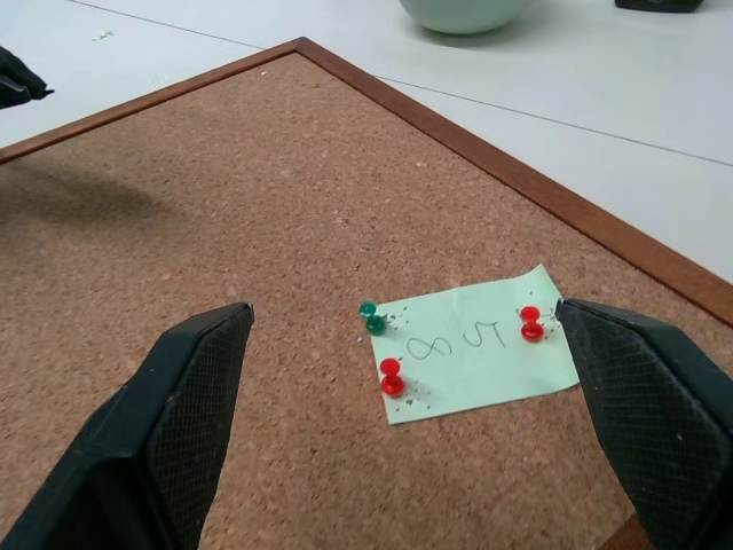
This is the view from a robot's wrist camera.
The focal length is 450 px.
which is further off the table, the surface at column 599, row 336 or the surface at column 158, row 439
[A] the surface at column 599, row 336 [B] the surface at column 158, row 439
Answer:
B
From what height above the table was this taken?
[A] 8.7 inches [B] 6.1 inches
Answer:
B
